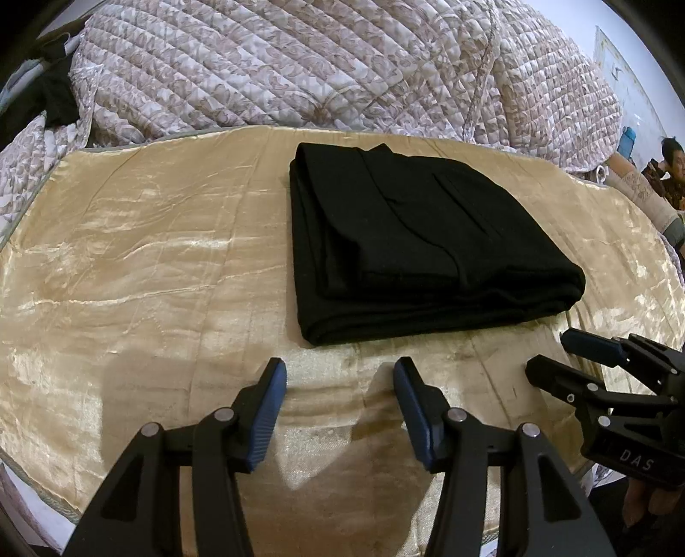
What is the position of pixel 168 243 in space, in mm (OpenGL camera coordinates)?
(-133, 39, -172)

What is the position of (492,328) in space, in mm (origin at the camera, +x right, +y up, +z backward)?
(96, -22, -143)

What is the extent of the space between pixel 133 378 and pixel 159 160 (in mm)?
325

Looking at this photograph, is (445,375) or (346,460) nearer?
(346,460)

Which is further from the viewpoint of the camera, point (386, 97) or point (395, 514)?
point (386, 97)

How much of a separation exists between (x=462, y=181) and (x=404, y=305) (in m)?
0.163

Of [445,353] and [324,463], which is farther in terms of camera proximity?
[445,353]

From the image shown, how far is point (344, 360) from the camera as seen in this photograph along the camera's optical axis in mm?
126

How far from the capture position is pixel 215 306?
0.464ft

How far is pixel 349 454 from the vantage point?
3.84 inches

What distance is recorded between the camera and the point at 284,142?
30.8cm

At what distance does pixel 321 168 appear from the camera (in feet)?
0.616

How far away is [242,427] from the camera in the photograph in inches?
2.77

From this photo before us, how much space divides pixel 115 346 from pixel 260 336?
0.098 m

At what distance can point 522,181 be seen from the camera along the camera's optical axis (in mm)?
299

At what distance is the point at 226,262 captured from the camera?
16.3 centimetres

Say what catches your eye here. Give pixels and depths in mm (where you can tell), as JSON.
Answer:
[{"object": "folded black fabric pants", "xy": [411, 240], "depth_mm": 137}, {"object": "shiny golden satin bedspread", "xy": [129, 257], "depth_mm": 163}, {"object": "quilted floral blanket", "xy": [300, 64]}]

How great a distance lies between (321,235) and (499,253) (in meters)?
0.109
